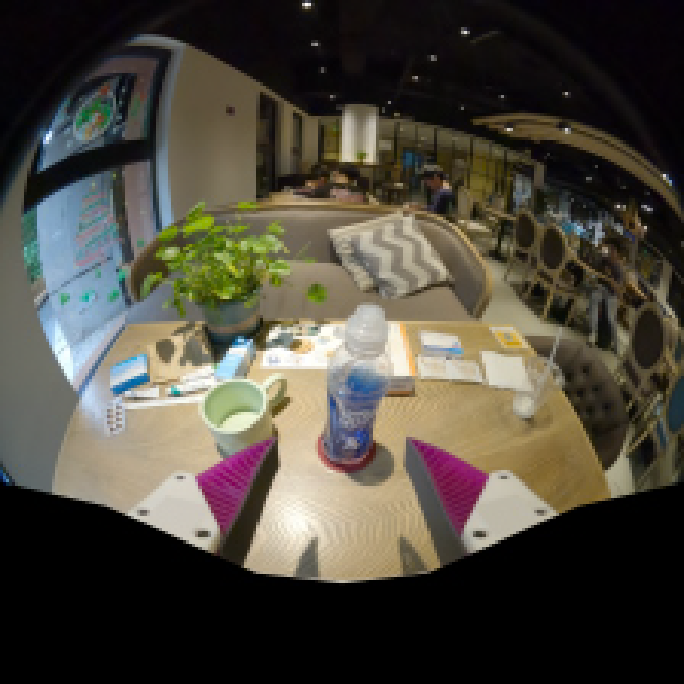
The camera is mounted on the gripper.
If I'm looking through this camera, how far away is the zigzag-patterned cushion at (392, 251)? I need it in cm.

122.1 centimeters

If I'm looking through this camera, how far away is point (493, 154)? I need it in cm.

441.0 centimeters

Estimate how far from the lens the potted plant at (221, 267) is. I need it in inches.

17.5 inches

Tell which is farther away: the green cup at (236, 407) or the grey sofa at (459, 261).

The grey sofa

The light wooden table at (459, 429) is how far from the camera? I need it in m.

0.421 meters

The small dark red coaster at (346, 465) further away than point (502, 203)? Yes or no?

No

